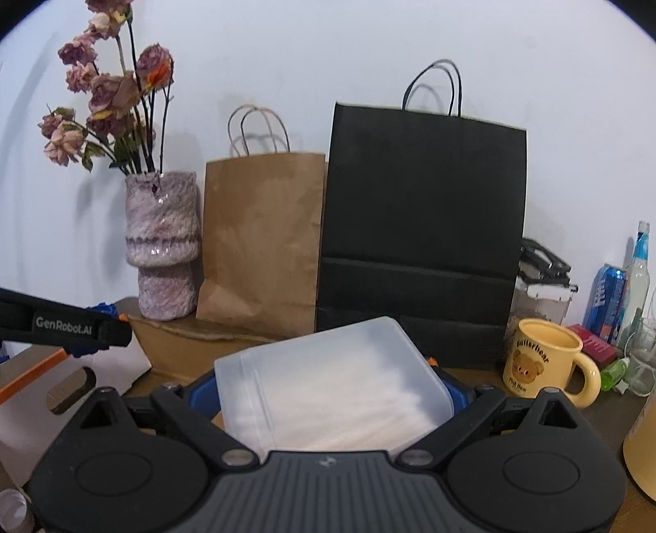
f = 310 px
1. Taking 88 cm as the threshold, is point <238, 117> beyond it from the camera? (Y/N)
N.
